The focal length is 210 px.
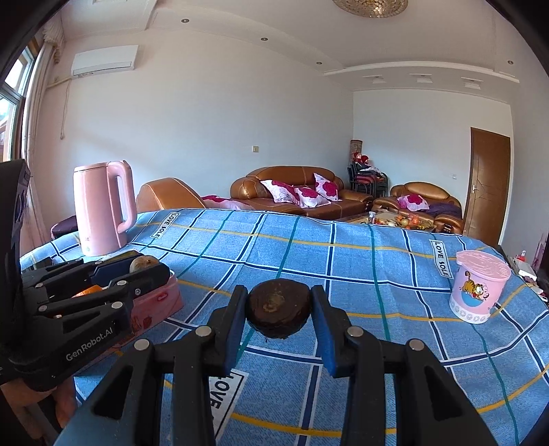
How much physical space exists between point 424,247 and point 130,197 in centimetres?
62.3

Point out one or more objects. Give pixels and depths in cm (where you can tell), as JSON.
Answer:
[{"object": "pink box", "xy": [158, 302], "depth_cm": 21.1}, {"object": "pink lidded cup", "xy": [479, 286]}, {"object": "dark brown fruit", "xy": [279, 310], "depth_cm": 10.2}]

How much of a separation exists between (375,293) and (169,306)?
28.1 cm

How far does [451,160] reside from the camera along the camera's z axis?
2612mm

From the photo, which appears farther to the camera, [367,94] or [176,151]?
[367,94]

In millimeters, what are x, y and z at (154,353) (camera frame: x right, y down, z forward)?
(-48, 46, 63)

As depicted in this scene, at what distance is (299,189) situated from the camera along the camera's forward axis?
2.62 meters

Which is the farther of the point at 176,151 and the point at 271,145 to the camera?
the point at 271,145

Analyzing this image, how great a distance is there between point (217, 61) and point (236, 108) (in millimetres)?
755

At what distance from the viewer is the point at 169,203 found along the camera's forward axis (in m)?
1.11

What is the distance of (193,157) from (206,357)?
99.19 inches

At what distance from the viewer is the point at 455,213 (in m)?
2.34

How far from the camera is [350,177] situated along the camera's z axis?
12.522 feet

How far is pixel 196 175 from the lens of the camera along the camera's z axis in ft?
7.52

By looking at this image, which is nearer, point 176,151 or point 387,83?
point 176,151

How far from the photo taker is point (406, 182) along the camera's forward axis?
3370mm

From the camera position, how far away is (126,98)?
1433 millimetres

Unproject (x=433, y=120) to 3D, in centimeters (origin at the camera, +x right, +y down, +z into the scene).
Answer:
(289.2, -213.7, 262.4)
